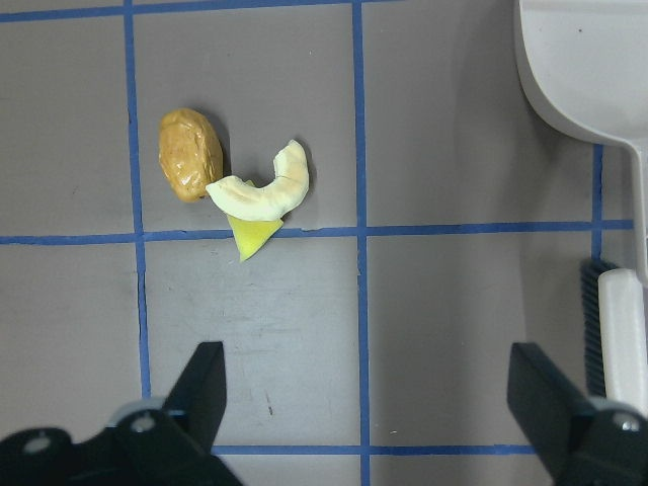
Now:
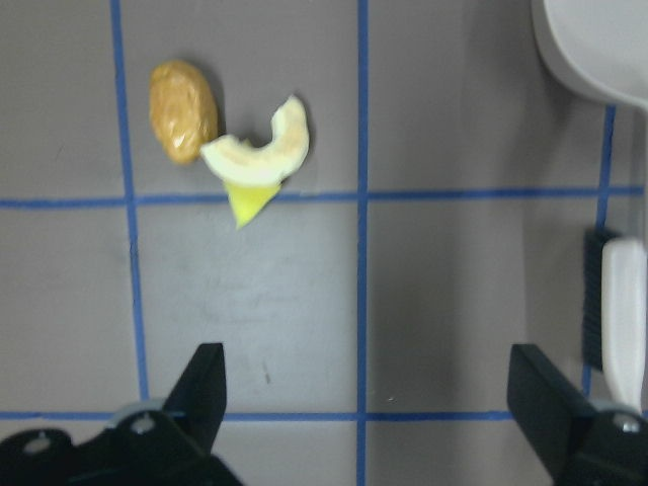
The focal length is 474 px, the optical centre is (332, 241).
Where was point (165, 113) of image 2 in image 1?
[173, 156]
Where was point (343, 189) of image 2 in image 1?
[343, 225]
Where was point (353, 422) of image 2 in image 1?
[357, 456]
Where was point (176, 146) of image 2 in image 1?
[183, 186]
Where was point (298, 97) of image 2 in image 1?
[298, 141]
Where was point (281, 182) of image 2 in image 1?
[283, 217]
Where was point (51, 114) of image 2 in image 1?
[67, 157]
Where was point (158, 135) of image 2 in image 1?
[166, 176]
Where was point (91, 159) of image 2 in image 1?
[104, 198]
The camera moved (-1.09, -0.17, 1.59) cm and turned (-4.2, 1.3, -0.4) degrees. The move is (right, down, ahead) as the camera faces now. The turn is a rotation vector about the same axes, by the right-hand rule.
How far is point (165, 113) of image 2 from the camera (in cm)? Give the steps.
In image 1: (173, 156)
Lens distortion: small
With the camera's turn undone = (173, 156) rotated by (4.2, -1.3, 0.4) degrees = (159, 118)
Shift in x = 159 - 165 = -6 px, too small to triangulate
Depth: about 42.1 cm
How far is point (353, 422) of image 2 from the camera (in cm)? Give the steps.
In image 1: (357, 456)
Lens distortion: small
With the camera's turn undone = (357, 456) rotated by (4.2, -1.3, 0.4) degrees = (344, 415)
Shift in x = 344 - 353 = -9 px, too small to triangulate
Depth: about 51.8 cm
